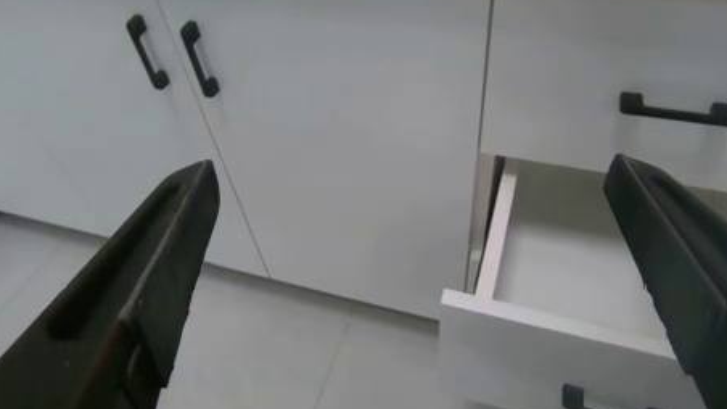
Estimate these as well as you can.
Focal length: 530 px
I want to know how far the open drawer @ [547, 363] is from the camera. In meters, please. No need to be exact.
The depth is 0.52 meters.
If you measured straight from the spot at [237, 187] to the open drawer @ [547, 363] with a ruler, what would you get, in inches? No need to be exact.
Around 21 inches, point to point.
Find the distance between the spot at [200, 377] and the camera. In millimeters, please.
Close to 1028 millimeters.
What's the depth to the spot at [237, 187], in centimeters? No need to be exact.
It's 84 centimeters away.
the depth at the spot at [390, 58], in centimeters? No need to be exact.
It's about 57 centimeters away.
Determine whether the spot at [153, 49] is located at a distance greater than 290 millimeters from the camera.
Yes.
